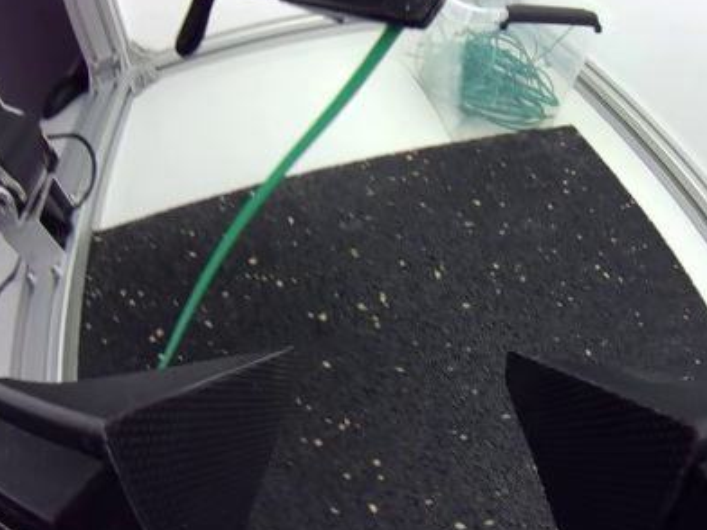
Find the depth of the spot at pixel (651, 305). No need to be exact. Don't use digits.
twelve inches

What is the direct line distance between the spot at pixel (453, 523) and the spot at pixel (437, 493)? No need to be exact. Don't use digits.
one inch

The spot at pixel (300, 327) is less than 6 inches from camera, true?
no

Estimate the distance from the camera to the spot at pixel (437, 493). No need to be exact. Don't use digits.
ten inches

I want to know how far the spot at pixel (394, 327) is from the camera. No need to be exact. Don't use digits.
twelve inches

If I drew a straight line from the spot at pixel (300, 327) to the spot at pixel (695, 377), how long would it be? No need to be exact. Don't use digits.
fourteen inches

From where the camera stands, is the spot at pixel (619, 105) or the spot at pixel (453, 523) closer?
the spot at pixel (453, 523)

